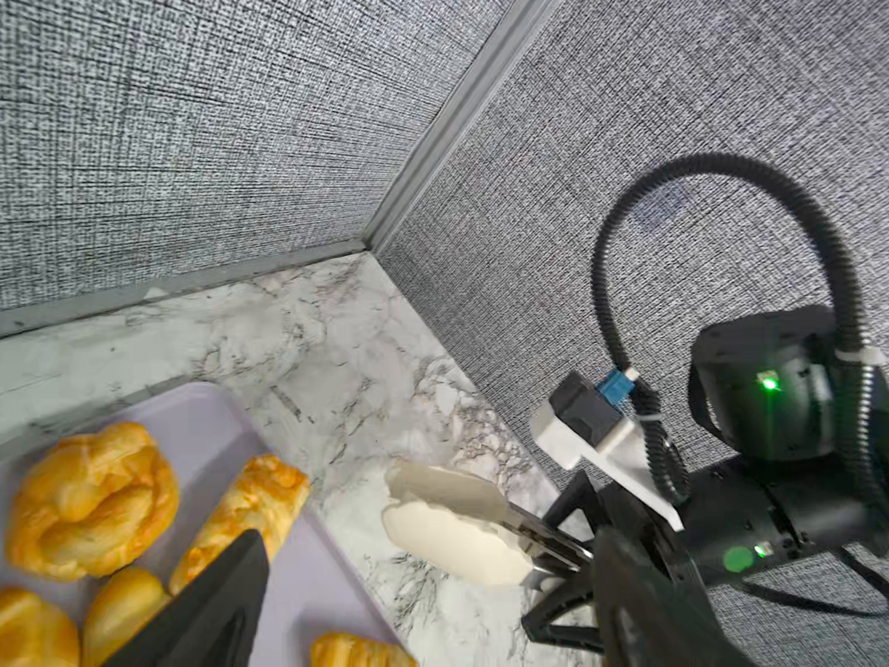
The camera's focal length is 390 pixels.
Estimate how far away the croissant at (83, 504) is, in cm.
23.4
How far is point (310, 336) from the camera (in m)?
0.477
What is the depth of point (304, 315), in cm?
48.9
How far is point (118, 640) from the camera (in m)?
0.222
